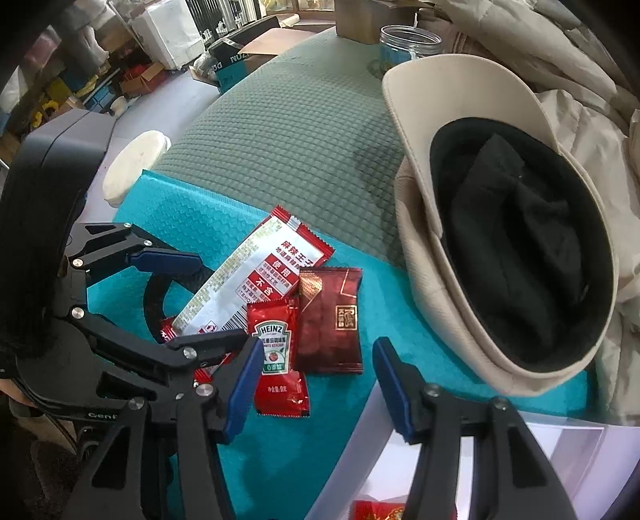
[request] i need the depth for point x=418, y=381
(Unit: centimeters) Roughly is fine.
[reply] 8 cm.
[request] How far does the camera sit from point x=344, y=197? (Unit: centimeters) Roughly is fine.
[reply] 18 cm.
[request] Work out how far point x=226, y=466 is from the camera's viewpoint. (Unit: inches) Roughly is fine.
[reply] 5 in.
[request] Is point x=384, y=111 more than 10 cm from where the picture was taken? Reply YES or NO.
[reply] YES.
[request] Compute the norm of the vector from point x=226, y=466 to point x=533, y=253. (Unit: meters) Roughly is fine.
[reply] 0.27 m.
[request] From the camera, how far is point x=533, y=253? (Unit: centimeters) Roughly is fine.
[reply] 13 cm.
